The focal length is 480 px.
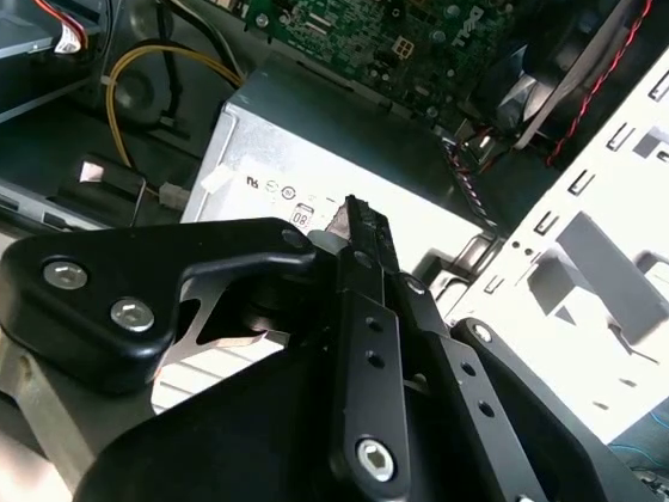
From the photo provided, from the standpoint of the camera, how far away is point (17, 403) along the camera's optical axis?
0.08 meters

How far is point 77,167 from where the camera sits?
0.22 meters

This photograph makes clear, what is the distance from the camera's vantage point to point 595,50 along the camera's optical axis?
0.18 meters

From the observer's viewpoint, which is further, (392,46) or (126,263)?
(392,46)

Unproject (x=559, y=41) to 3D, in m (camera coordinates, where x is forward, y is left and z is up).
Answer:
(0.210, -0.099, 0.092)

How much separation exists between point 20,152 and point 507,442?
0.929ft

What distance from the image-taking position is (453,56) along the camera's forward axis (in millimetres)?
318

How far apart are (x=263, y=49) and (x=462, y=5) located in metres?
0.13

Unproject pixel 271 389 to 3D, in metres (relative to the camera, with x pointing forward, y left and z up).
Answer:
(0.078, 0.010, -0.023)

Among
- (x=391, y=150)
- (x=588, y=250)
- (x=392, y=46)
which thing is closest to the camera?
(x=391, y=150)

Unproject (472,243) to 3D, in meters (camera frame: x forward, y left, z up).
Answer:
(0.229, -0.066, 0.004)

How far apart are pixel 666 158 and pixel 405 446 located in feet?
1.20

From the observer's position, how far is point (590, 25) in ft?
0.65

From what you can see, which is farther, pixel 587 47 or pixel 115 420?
pixel 587 47

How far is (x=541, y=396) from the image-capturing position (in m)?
0.10

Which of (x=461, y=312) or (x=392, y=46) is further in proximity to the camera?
(x=392, y=46)

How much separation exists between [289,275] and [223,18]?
0.27 m

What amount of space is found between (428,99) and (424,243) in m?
0.15

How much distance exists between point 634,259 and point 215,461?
0.44 meters

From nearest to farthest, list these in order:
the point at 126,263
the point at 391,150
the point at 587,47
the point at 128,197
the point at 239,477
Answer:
the point at 239,477 → the point at 126,263 → the point at 587,47 → the point at 128,197 → the point at 391,150

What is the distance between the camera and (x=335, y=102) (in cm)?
29.5

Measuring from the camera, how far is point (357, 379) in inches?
3.01

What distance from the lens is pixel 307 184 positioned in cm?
21.7
